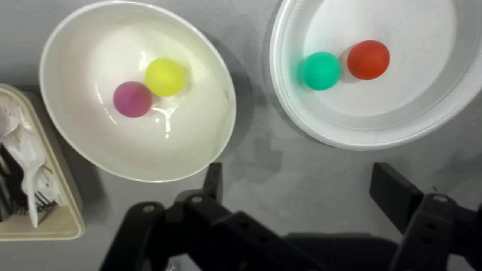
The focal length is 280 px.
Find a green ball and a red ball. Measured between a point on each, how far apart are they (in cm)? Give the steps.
Green ball: pixel (322, 71), depth: about 28.1 cm
Red ball: pixel (368, 60), depth: about 26.8 cm
Offset across the image: about 4.3 cm
Depth offset = 28.1 - 26.8 = 1.3 cm
Total distance = sqrt(offset across the image^2 + depth offset^2) = sqrt(4.3^2 + 1.3^2) = 4.5 cm
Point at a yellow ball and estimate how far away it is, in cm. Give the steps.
Pixel: (164, 77)
Edges: (145, 74), (186, 81)
Size in the image = sqrt((186 - 145)^2 + (81 - 74)^2) = 42 px
Physical size: about 4.2 cm
Depth = focal length * physical size / size in the image = 280 * 4.2 / 42 = 28.0 cm
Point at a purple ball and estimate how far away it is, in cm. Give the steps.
Pixel: (132, 99)
Edges: (132, 81), (132, 117)
Size in the image = 117 - 81 = 36 px
Physical size: about 4.0 cm
Depth = focal length * physical size / size in the image = 280 * 4.0 / 36 = 31.1 cm
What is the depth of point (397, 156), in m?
0.36
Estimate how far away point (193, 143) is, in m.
0.32
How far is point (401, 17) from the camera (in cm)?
28.1
